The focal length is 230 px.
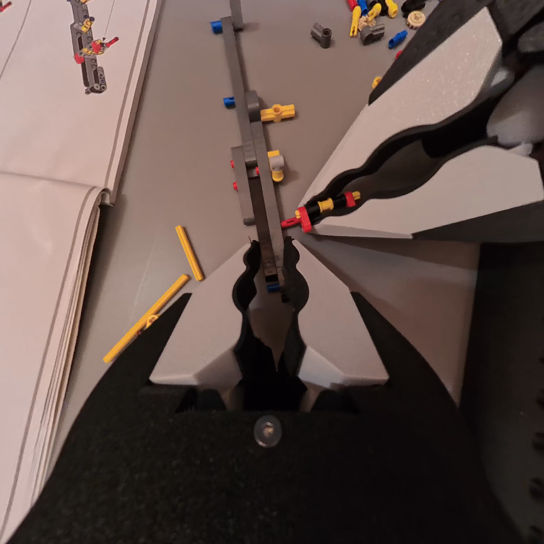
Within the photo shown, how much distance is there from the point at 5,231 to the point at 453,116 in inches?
9.59

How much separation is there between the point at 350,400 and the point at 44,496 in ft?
0.22

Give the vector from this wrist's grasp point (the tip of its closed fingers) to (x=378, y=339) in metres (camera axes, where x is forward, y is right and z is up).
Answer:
(-0.077, 0.035, -0.037)

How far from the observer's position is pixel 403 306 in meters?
0.15

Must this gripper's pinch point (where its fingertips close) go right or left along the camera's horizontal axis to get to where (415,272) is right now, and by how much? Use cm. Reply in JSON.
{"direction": "right", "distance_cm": 9.3}

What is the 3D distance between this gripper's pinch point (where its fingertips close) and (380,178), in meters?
0.09

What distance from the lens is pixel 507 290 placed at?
0.434 feet

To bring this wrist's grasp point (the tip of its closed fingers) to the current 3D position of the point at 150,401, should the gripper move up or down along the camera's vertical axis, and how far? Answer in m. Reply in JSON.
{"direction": "down", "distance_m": 0.048}

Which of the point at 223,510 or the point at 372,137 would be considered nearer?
the point at 223,510

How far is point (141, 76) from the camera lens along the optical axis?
0.549 ft

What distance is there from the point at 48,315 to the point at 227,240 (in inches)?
4.59

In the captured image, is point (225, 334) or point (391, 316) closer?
point (225, 334)

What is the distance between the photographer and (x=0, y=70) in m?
0.17

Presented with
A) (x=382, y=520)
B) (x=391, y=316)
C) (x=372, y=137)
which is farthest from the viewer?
(x=391, y=316)

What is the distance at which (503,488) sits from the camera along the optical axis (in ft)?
0.38

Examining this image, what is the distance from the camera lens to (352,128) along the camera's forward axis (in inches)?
4.32

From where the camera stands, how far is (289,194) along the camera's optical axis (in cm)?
15.7

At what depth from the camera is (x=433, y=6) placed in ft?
0.57

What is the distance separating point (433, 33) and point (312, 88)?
0.334 ft

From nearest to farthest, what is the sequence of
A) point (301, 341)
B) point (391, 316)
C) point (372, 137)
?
1. point (301, 341)
2. point (372, 137)
3. point (391, 316)

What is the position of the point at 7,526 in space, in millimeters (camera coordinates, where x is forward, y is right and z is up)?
(131, -151, -146)

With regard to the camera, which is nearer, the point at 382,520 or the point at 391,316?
the point at 382,520

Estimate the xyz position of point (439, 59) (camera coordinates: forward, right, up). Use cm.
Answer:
(8.3, 6.1, 7.7)

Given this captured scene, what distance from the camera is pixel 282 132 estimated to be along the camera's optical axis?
0.534ft

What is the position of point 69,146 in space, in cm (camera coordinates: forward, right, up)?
(15.9, -14.1, 8.8)

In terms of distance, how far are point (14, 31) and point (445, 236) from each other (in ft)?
1.05

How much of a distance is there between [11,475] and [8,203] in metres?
0.16
